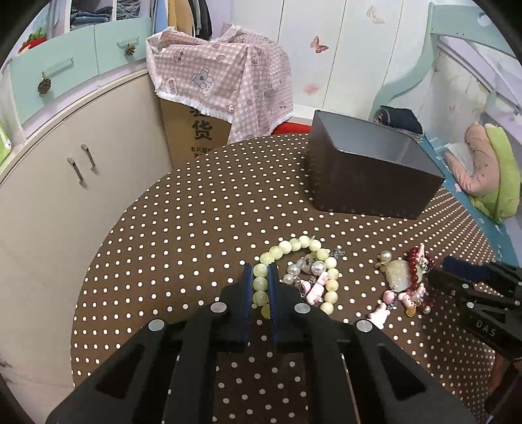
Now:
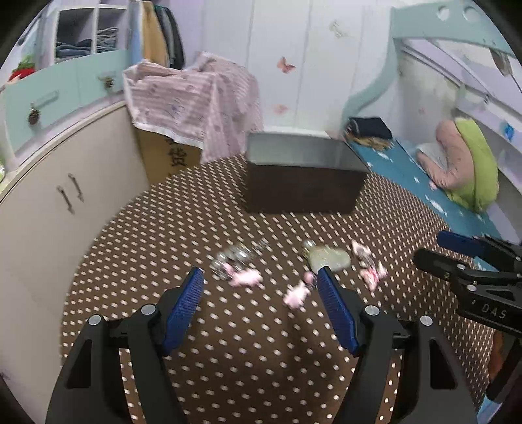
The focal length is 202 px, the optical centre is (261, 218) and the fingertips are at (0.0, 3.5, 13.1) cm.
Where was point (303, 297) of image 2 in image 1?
[384, 320]
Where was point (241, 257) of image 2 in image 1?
[317, 270]
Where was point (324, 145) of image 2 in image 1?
[391, 137]
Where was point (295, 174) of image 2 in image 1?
[379, 170]
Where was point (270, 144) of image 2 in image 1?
[344, 128]
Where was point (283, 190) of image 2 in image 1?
[364, 188]
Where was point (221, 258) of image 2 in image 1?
[294, 268]
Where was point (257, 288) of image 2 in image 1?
[334, 307]
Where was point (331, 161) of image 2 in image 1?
[395, 157]
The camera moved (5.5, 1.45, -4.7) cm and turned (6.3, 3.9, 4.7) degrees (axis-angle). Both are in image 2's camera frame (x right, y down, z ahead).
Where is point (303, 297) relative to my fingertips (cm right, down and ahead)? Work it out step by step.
In image 1: (384, 320)
Lens distortion: too large to triangulate
Depth: about 16.4 cm
Right of the camera: about 3.6 cm
Down from the camera: about 6.9 cm
Offset = (right, down, depth) - fingertips = (3.6, 6.9, 16.4) - (0.0, 3.5, 13.1) = (3.6, 3.4, 3.3) cm
Would the fingertips close on that exact spot? no
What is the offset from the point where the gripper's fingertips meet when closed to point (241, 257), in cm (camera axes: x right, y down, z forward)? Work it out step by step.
In image 1: (317, 270)
Lens distortion: small
Corrected for the turn = (317, 270) rotated by (-6.3, -3.9, -4.7) degrees = (309, 289)
Disparity in x = 309 - 241 = 68 px
Pixels from centre = 309 - 261 = 48 px
Depth = (focal length * move right - pixels from centre * move ahead) / disparity = (202 * 5.5 - 48 * (-4.7)) / 68 = (1111 - (-225.6)) / 68 = 1336.6 / 68 = 19.7 cm
Right of the camera = (x - centre x) * depth / focal length = (241 - 261) * 19.7 / 202 = -2.0 cm
Down from the camera = (y - centre y) * depth / focal length = (257 - 218) * 19.7 / 202 = 3.8 cm
Offset = (right, down, depth) - fingertips = (-2.0, 3.8, 19.7) - (0.0, 3.5, 13.1) = (-2.0, 0.3, 6.6) cm
Would the fingertips close on that exact spot? no
